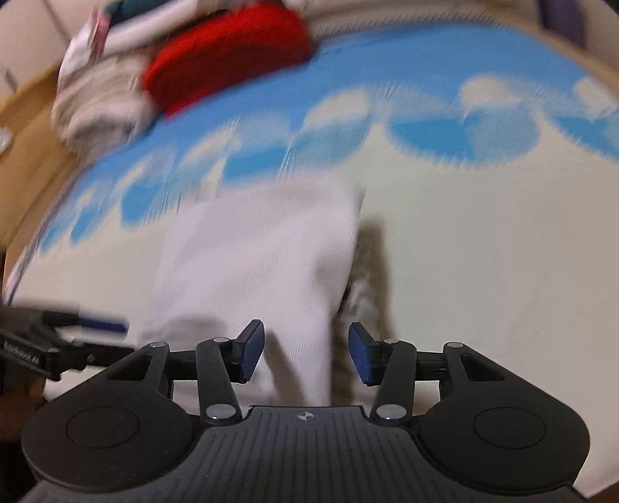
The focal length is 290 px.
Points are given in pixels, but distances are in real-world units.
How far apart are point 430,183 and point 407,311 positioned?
16.7 cm

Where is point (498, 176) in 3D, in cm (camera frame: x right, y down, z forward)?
(23.6, -10.4, 29.1)

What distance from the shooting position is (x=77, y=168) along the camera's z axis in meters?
1.045

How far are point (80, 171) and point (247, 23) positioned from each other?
3.427 feet

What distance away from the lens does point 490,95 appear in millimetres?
393

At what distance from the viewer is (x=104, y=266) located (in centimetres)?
46.8

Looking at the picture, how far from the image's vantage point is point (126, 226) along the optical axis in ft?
1.707

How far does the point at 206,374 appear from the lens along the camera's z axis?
0.073 meters

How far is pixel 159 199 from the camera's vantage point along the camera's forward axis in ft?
1.738

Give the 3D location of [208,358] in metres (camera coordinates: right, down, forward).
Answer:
(-0.031, 0.030, 0.083)

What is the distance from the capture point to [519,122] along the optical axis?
0.332 metres

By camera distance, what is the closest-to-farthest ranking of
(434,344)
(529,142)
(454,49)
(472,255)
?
(434,344) → (472,255) → (529,142) → (454,49)

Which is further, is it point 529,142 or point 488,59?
point 488,59

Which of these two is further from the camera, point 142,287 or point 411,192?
point 142,287

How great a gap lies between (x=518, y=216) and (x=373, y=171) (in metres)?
0.194

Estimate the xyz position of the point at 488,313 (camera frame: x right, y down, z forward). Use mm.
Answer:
(158, 47, 215)

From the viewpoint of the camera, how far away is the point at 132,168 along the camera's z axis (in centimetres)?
72.5

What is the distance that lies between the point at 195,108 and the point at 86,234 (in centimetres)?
55.4

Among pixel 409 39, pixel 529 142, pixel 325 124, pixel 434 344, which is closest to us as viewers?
pixel 434 344

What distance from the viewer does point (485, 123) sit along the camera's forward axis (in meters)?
0.353

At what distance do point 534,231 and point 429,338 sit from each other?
0.168 meters

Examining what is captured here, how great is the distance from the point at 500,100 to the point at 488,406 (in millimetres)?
551
